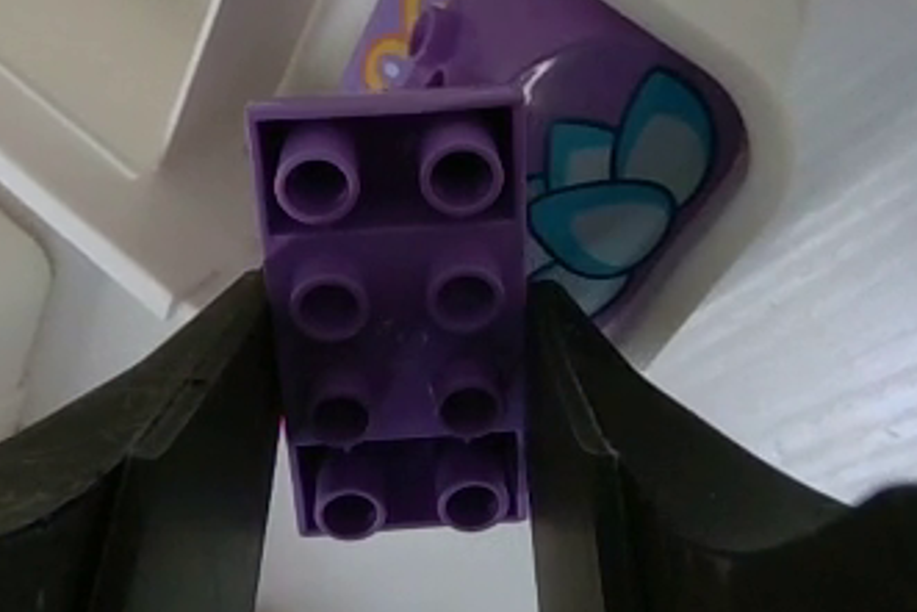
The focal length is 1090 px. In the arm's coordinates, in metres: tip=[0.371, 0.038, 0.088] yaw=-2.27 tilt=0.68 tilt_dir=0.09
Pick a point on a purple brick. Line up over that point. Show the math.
Purple brick: pixel (394, 192)
Going straight down, the gripper lands at: (402, 303)
Offset right in the image ≈ 0.006 m
Offset up in the image ≈ 0.022 m
Image right, in the arm's axes = (cos(yaw), sin(yaw)) = (cos(-2.27), sin(-2.27)) = (-0.644, -0.765)
Image up, in the arm's axes = (-sin(yaw), cos(yaw)) = (0.765, -0.644)
Move = offset right · image right + offset up · image up = 0.006 · (-0.644, -0.765) + 0.022 · (0.765, -0.644) = (0.013, -0.019) m
Target = tip + move = (0.371, 0.038) + (0.013, -0.019) = (0.384, 0.019) m
Length of the move = √(0.013² + (-0.019)²) = 0.023 m
Lined up already (within 0.02 m)? 0.023 ≥ 0.02, so no
